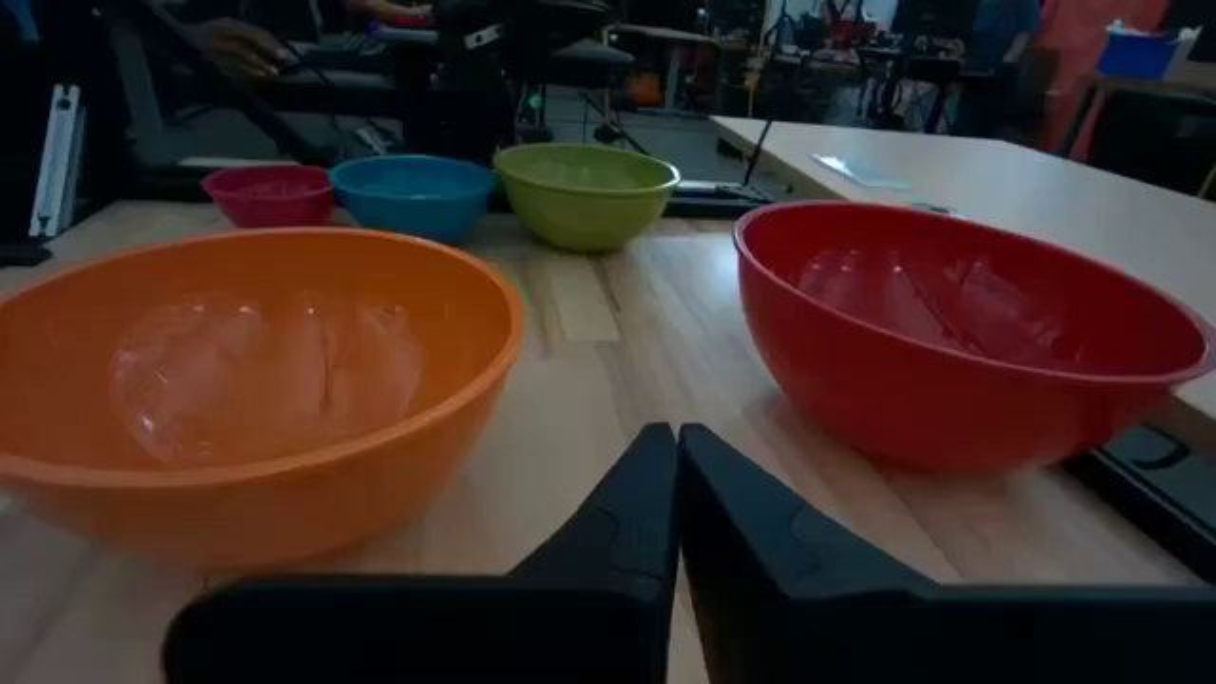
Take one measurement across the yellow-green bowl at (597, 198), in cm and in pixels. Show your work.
True size: about 15.3 cm
Edge pixels: (510, 197), (667, 197)
Apparent size = 667 - 510 = 157 px
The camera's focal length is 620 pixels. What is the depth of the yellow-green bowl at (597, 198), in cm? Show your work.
Depth = focal length * true size / apparent size = 620 * 15.3 / 157 = 60.4 cm
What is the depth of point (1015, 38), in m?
3.774
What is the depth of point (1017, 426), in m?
0.274
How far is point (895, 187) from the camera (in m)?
0.901
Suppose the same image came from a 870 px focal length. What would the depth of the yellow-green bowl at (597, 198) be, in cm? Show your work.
Depth = focal length * true size / apparent size = 870 * 15.3 / 157 = 84.8 cm
